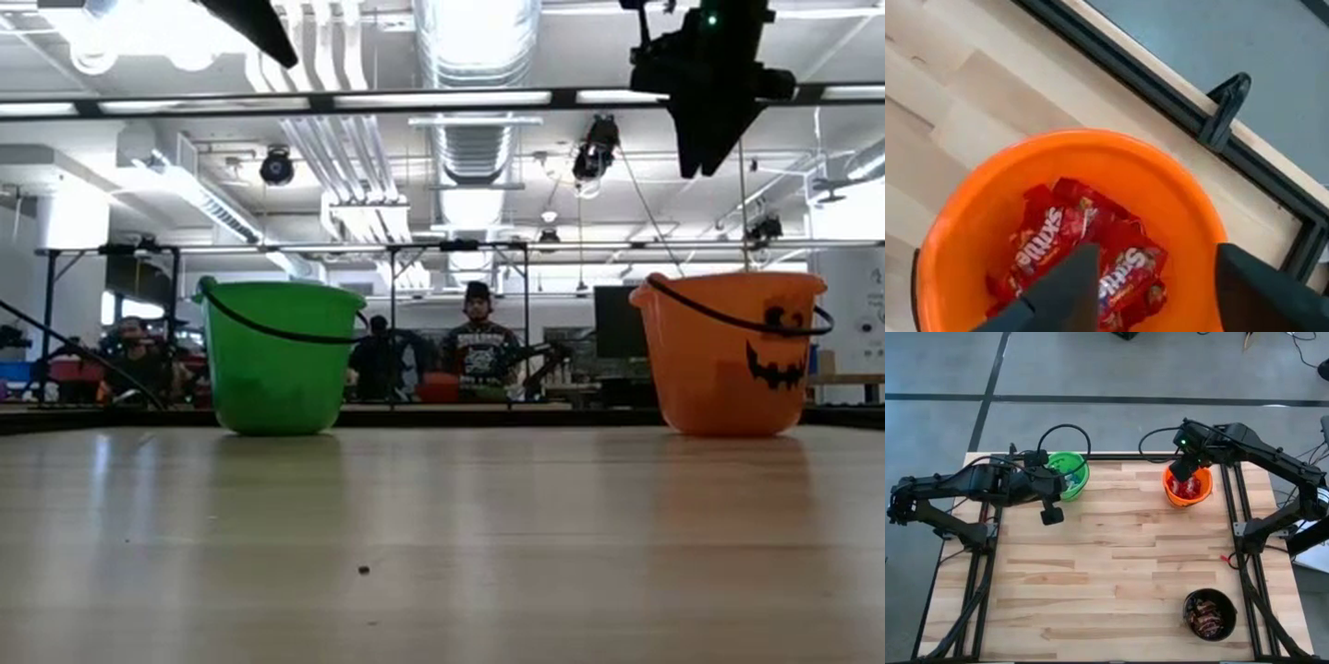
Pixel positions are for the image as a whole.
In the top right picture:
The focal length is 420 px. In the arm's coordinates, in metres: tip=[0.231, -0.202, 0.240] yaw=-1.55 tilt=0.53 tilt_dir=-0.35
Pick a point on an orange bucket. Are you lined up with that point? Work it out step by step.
Orange bucket: at (966, 239)
Where the gripper would land: (1080, 257)
Offset right in the picture ≈ -0.073 m
Offset up in the picture ≈ 0.011 m
Picture right, in the arm's axes = (cos(yaw), sin(yaw)) = (cos(-1.55), sin(-1.55)) = (0.021, -1.000)
Picture up, in the arm's axes = (-sin(yaw), cos(yaw)) = (1.000, 0.021)
Move = offset right · picture right + offset up · picture up = -0.073 · (0.021, -1.000) + 0.011 · (1.000, 0.021) = (0.009, 0.073) m
Target = tip + move = (0.231, -0.202) + (0.009, 0.073) = (0.240, -0.129) m
Length of the move = √(0.009² + 0.073²) = 0.074 m
Lined up (within 0.02 m)? 0.074 ≥ 0.02, so no
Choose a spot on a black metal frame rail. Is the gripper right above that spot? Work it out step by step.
Black metal frame rail: at (1107, 49)
Where the gripper would land: (1080, 257)
Offset right in the picture ≈ 0.018 m
Offset up in the picture ≈ 0.179 m
Picture right, in the arm's axes = (cos(yaw), sin(yaw)) = (cos(-1.55), sin(-1.55)) = (0.021, -1.000)
Picture up, in the arm's axes = (-sin(yaw), cos(yaw)) = (1.000, 0.021)
Move = offset right · picture right + offset up · picture up = 0.018 · (0.021, -1.000) + 0.179 · (1.000, 0.021) = (0.179, -0.014) m
Target = tip + move = (0.231, -0.202) + (0.179, -0.014) = (0.410, -0.216) m
Length of the move = √(0.179² + (-0.014)²) = 0.180 m
Lined up (within 0.02 m)? 0.180 ≥ 0.02, so no
